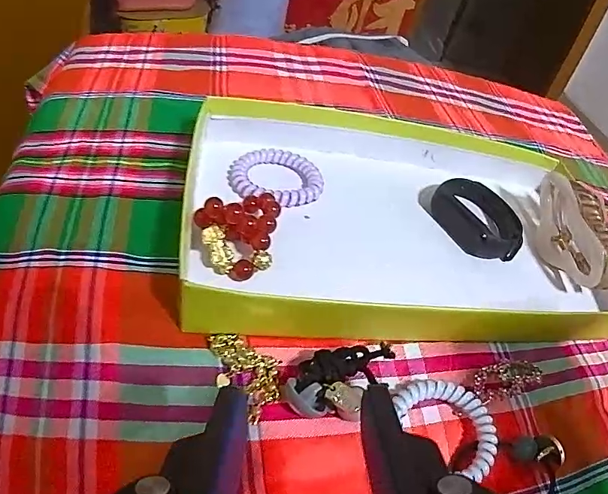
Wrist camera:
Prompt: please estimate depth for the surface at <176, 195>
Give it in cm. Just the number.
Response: 25.5

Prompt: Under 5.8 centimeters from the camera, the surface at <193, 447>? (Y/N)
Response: N.

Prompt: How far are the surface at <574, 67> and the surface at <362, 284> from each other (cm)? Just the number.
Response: 124.1

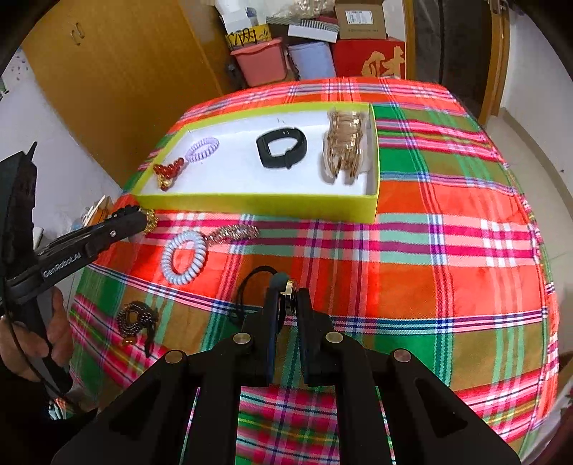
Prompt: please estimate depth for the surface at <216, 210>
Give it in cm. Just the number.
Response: 20.8

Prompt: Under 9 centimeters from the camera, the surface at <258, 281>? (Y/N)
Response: N.

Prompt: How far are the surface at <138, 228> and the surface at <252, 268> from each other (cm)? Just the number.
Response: 11.4

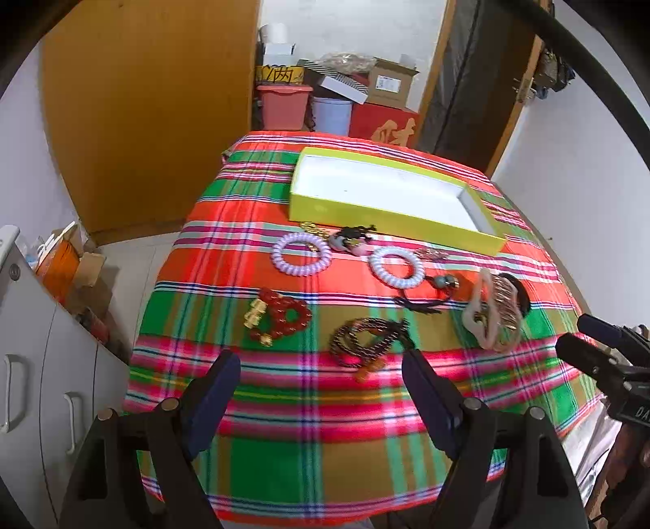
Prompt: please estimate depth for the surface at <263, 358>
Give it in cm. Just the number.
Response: 16.8

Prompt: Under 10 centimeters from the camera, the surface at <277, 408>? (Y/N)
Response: N.

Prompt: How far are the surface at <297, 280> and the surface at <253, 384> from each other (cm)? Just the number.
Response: 9.6

